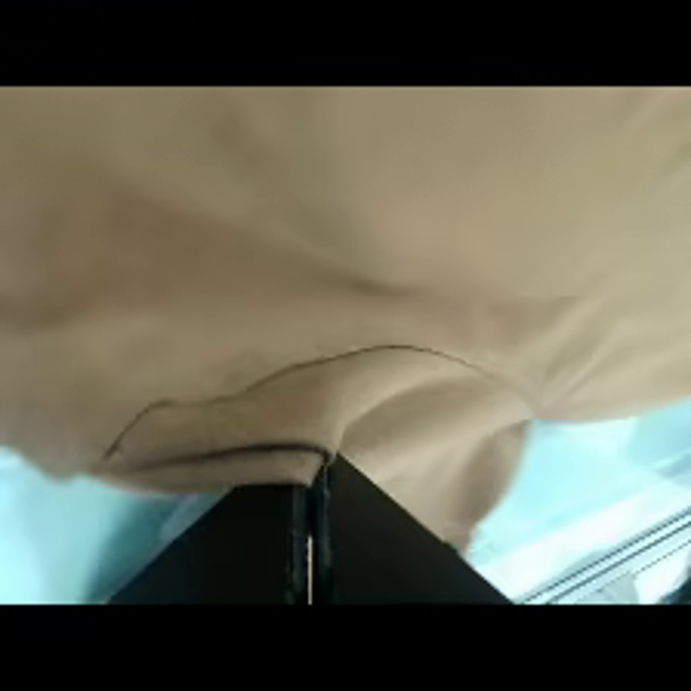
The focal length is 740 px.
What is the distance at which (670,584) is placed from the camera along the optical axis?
57.1 centimetres

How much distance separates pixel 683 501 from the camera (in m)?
0.48

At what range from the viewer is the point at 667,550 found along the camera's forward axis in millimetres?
524
